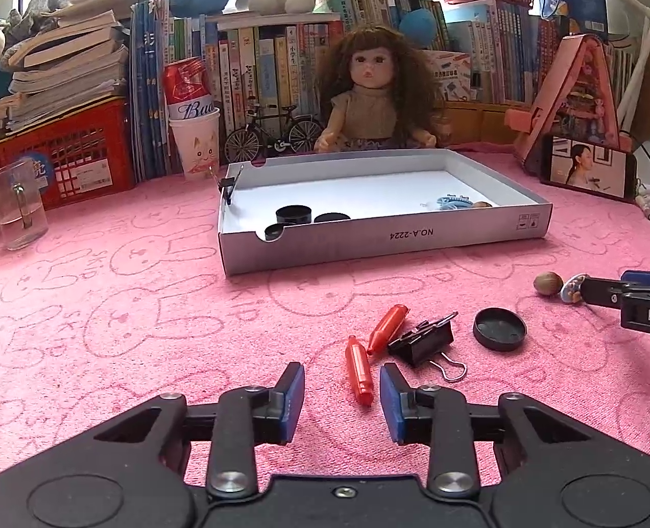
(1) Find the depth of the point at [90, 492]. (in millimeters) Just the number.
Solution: 48
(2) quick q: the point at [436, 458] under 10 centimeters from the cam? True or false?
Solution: true
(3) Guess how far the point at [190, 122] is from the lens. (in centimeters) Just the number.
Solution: 48.4
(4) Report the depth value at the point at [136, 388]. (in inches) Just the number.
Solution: 7.3
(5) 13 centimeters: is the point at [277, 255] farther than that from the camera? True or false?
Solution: true
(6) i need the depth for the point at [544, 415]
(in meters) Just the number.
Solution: 0.079
